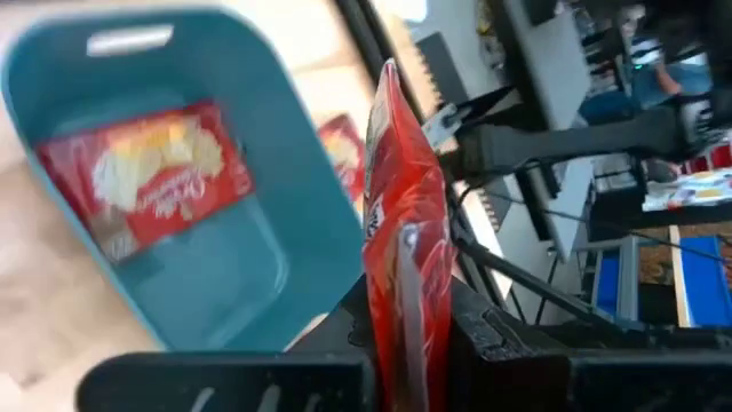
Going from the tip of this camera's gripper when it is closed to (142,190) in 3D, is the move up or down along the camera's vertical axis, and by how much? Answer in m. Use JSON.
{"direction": "up", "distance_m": 0.035}

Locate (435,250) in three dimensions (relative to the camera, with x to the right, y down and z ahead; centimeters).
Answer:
(1.2, 0.7, 6.6)

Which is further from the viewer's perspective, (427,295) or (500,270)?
(500,270)

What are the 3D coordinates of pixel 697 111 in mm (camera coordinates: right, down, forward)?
(445, -133, 497)

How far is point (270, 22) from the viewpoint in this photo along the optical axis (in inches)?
18.26

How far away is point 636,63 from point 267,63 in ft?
12.444

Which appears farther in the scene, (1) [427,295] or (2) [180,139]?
(2) [180,139]

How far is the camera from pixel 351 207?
350 mm

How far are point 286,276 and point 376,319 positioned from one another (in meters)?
0.369

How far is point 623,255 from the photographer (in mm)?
3081

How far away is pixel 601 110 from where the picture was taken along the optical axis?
316.1cm

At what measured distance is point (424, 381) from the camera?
0.208ft

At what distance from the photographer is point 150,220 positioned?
0.310m

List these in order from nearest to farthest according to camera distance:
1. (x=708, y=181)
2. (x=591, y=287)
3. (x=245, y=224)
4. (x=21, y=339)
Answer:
(x=21, y=339)
(x=245, y=224)
(x=591, y=287)
(x=708, y=181)

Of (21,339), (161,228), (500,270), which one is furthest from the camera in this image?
(500,270)

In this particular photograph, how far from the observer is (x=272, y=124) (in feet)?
1.158

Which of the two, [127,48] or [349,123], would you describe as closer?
[127,48]

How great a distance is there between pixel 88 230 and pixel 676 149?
69.2 cm

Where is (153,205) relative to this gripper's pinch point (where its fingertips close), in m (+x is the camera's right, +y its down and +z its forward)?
(-0.193, -0.023, 0.204)

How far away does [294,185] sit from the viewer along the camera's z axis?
37.0 cm

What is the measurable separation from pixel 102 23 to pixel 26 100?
0.072 meters

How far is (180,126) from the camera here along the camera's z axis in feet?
1.107

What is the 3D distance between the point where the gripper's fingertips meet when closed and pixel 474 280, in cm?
64.2

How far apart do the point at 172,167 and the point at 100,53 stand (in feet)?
0.335

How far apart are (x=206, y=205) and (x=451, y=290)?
1.062 feet

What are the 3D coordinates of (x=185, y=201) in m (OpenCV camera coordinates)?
(-0.166, -0.007, 0.334)

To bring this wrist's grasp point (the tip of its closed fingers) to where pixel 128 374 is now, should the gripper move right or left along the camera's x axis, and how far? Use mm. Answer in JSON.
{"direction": "left", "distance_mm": 33}
